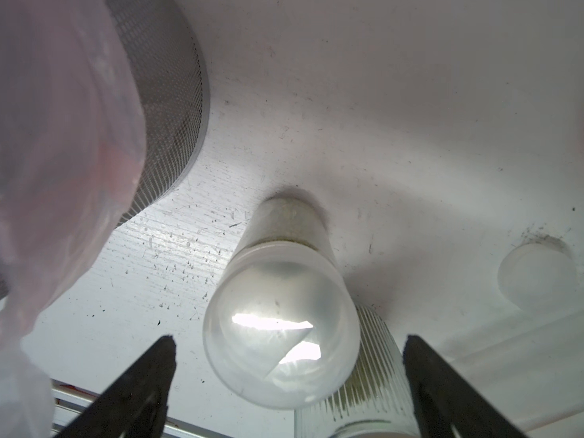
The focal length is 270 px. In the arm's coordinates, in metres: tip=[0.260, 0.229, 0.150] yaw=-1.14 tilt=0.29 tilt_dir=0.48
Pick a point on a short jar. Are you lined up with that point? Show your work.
Short jar: pixel (280, 332)
Going straight down, the gripper lands at: (289, 329)
Gap right in the image ≈ -0.003 m
Gap up in the image ≈ -0.001 m
Image right, in the arm's axes = (cos(yaw), sin(yaw)) = (cos(-1.14), sin(-1.14)) = (0.418, -0.909)
Image up, in the arm's axes = (-sin(yaw), cos(yaw)) = (0.909, 0.418)
Move = gap right × image right + gap up × image up = -0.003 × (0.418, -0.909) + (-0.001) × (0.909, 0.418) = (-0.002, 0.002) m
Target = tip + move = (0.260, 0.229) + (-0.002, 0.002) = (0.258, 0.231) m
Length of the move = √((-0.002)² + 0.002²) = 0.003 m
Lined up (within 0.02 m)? 0.003 < 0.02, so yes
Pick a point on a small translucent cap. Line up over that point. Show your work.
Small translucent cap: pixel (535, 275)
Going straight down, the gripper lands at: (289, 329)
Gap right in the image ≈ 0.219 m
Gap up in the image ≈ -0.037 m (as if seen from straight overhead; perspective puts the point's pixel above the landing spot)
Image right, in the arm's axes = (cos(yaw), sin(yaw)) = (cos(-1.14), sin(-1.14)) = (0.418, -0.909)
Image up, in the arm's axes = (-sin(yaw), cos(yaw)) = (0.909, 0.418)
Move = gap right × image right + gap up × image up = 0.219 × (0.418, -0.909) + (-0.037) × (0.909, 0.418) = (0.058, -0.215) m
Target = tip + move = (0.260, 0.229) + (0.058, -0.215) = (0.318, 0.014) m
Length of the move = √(0.058² + (-0.215)²) = 0.223 m
Lined up before moving (within 0.02 m)? 0.223 ≥ 0.02, so no
